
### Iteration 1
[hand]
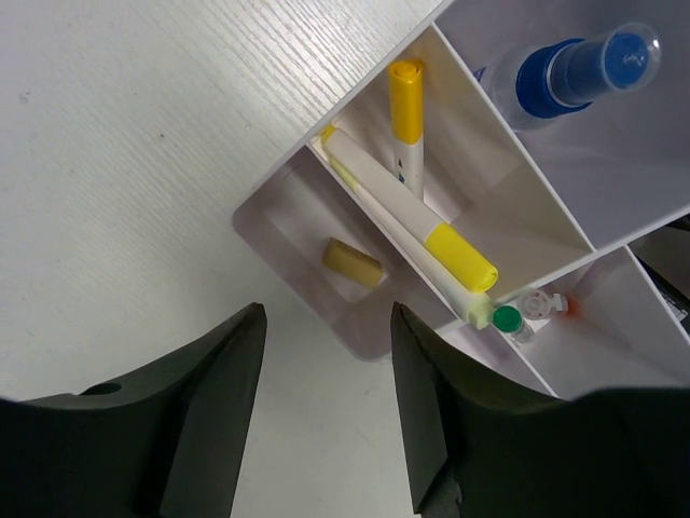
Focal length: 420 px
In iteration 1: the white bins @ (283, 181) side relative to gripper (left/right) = left

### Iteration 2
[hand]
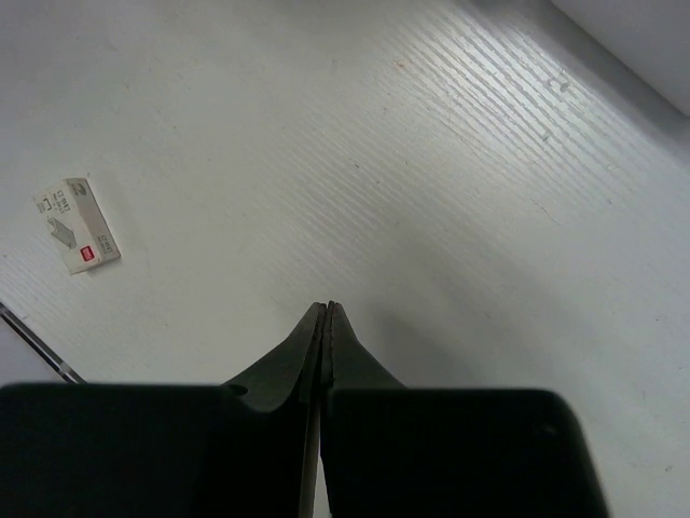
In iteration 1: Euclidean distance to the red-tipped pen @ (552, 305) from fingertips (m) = 0.171
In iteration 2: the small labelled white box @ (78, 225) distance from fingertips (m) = 0.197
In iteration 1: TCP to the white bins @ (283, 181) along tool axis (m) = 0.104
